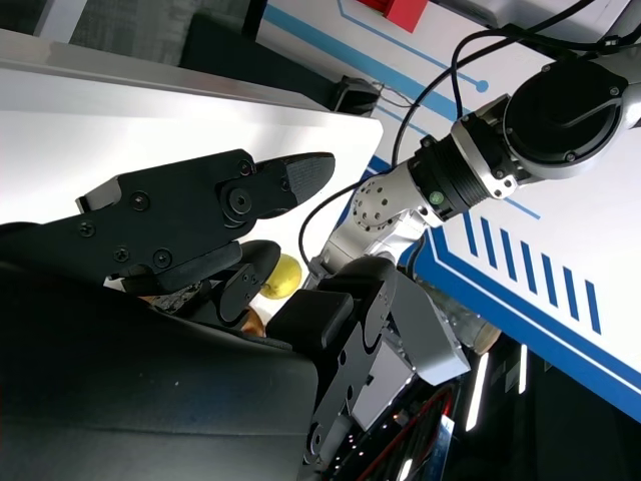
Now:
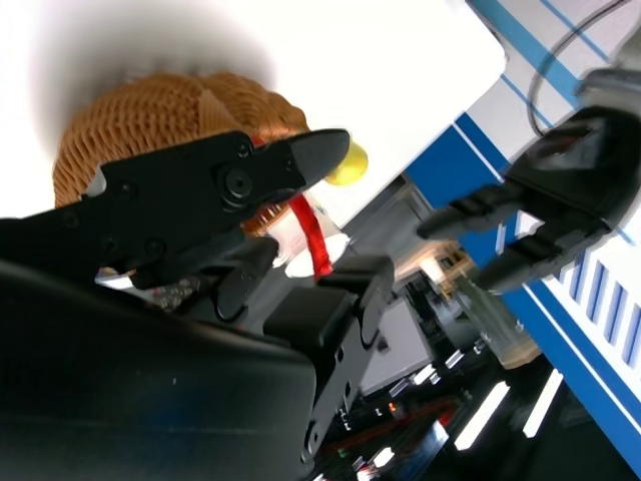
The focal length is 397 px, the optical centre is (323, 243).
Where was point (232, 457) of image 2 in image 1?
on the gripper
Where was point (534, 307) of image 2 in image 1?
[484, 297]
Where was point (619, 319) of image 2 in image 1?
[554, 283]
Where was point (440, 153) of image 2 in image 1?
hidden
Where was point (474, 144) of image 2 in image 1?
hidden
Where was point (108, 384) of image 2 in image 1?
on the gripper
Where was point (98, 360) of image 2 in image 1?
on the gripper
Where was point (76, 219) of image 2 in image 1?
on the gripper
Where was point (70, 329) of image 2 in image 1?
on the gripper
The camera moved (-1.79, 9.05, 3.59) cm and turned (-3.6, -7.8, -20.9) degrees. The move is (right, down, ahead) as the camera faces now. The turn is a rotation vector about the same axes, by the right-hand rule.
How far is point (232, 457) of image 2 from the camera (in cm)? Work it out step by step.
Same point in image 1: it moves with the camera, so can't triangulate
Estimated depth ≈ 9.0 cm
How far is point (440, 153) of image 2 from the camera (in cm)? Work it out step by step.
Same point in image 1: hidden, so can't triangulate
Estimated depth ≈ 111.9 cm
